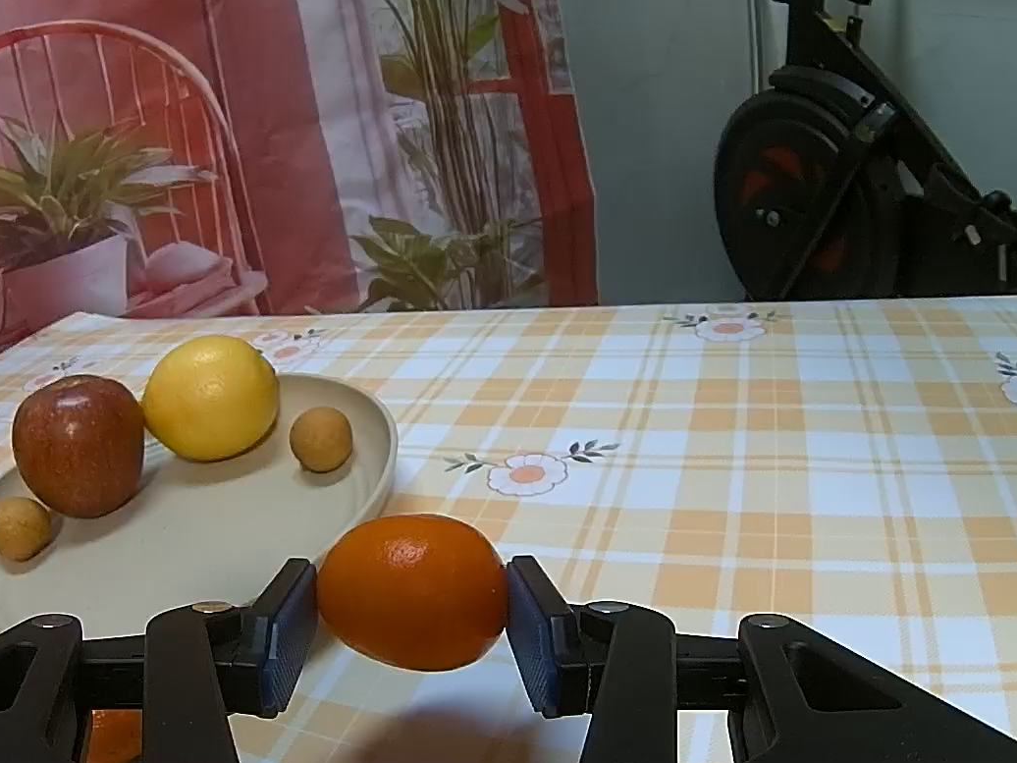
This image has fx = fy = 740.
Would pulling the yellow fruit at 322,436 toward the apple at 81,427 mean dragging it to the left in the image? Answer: yes
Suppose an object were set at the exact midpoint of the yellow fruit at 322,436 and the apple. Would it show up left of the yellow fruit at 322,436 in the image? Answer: yes
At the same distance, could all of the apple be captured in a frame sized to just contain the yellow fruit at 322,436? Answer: no
